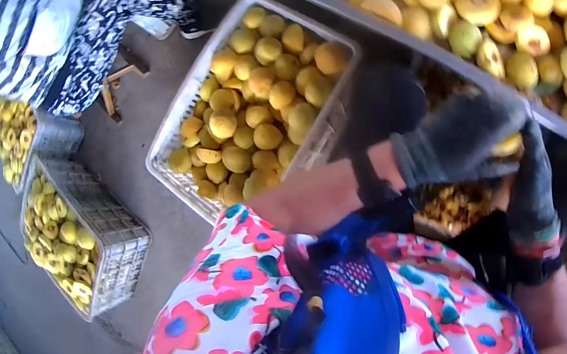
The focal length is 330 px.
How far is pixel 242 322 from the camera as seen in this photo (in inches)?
8.52

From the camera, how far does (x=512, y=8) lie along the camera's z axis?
40.7 centimetres

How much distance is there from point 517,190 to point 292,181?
258 millimetres

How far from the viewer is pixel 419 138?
0.33 metres

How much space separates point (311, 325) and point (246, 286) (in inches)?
3.12

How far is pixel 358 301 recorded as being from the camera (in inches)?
10.44

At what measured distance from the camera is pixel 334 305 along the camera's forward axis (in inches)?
9.92

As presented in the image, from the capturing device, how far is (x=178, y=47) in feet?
3.63

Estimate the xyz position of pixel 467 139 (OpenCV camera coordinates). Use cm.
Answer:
(17.8, -3.3, 28.1)

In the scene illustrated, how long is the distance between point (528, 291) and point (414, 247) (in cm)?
17.0

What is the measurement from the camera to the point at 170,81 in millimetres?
1143

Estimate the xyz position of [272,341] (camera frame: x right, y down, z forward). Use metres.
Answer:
(-0.014, 0.115, 0.211)

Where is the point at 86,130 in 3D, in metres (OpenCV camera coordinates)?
(-0.878, -0.157, 1.237)

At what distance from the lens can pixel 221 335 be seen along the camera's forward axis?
7.96 inches

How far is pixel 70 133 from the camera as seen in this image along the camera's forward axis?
46.17 inches

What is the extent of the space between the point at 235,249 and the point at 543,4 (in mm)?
621

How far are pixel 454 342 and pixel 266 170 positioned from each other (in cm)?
61.9
